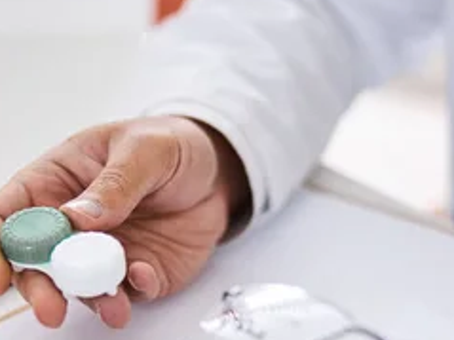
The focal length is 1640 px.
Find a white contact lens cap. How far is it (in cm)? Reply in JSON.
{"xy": [88, 264], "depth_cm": 67.2}
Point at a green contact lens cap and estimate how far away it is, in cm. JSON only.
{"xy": [33, 234], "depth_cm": 68.1}
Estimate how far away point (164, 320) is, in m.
0.728
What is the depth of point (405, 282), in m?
0.758
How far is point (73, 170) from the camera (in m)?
0.763
